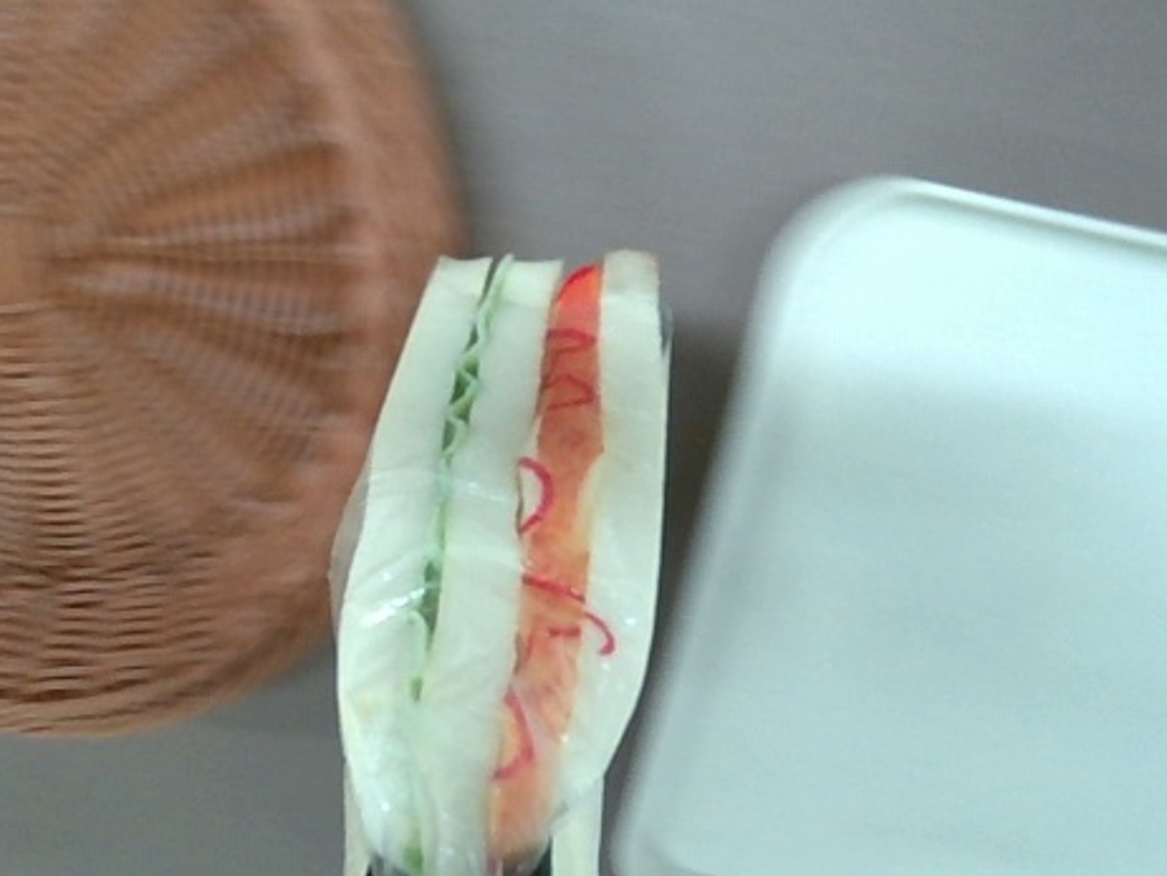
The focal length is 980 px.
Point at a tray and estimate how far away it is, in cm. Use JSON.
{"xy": [1044, 602], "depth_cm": 31.1}
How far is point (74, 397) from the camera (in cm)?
31.5
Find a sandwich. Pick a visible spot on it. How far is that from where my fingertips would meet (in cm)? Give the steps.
Where the fingertips would meet: pixel (474, 851), depth ≈ 16.3 cm
Sandwich: pixel (503, 602), depth ≈ 13.9 cm
Ahead = object depth - fingertip depth = 13.9 - 16.3 = -2.4 cm
Right of the fingertips ≈ 0.6 cm
Down from the fingertips ≈ -4.3 cm
Straight-line distance = √(ahead² + right² + down²) = √((-2.4)² + 0.6² + (-4.3)²) = 5.0 cm
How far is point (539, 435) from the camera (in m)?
0.153
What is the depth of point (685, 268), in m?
0.291
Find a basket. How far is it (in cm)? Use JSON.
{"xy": [11, 299], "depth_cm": 30.6}
